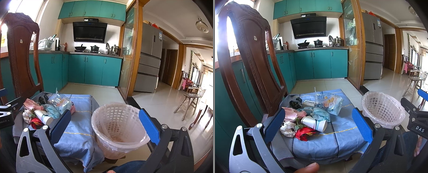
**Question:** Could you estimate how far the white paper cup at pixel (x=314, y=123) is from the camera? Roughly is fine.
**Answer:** 274 mm

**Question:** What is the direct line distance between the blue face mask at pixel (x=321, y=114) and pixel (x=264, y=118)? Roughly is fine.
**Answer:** 230 mm

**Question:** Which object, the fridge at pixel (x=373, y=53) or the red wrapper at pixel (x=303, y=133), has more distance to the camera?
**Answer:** The fridge

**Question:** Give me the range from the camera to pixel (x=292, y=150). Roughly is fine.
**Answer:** 212 mm

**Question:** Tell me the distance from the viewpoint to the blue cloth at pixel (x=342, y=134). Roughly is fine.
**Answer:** 265 mm

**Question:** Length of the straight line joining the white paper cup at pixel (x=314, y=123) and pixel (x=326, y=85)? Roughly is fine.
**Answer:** 1475 mm

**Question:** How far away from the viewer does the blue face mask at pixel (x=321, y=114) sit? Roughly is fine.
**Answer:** 325 mm

